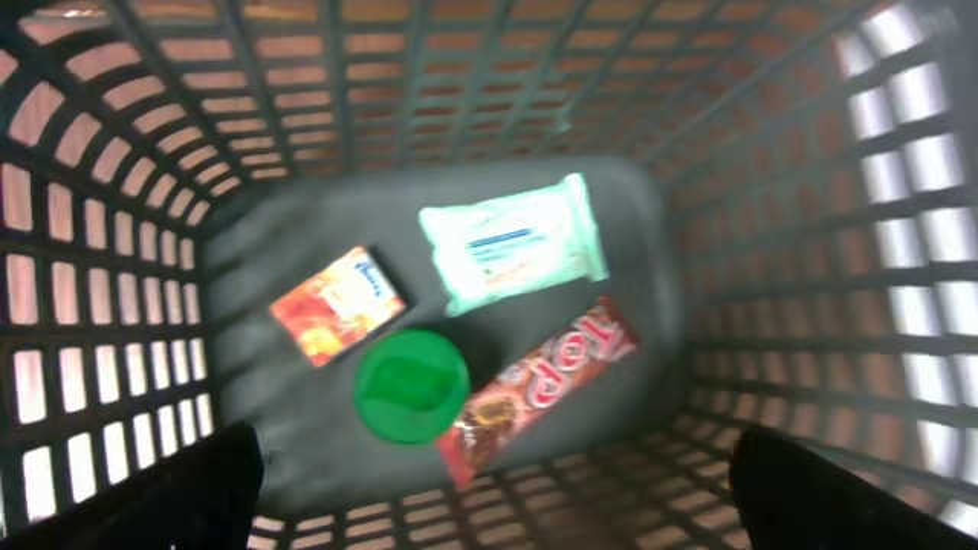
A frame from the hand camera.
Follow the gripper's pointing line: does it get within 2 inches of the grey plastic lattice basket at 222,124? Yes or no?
no
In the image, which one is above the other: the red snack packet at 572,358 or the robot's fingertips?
the red snack packet at 572,358
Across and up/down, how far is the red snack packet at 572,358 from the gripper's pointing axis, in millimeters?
right 61 and down 150
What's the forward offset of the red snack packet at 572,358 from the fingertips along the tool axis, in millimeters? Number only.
241
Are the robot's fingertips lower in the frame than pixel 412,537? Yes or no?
no
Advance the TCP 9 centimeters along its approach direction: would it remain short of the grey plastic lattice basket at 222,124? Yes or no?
yes
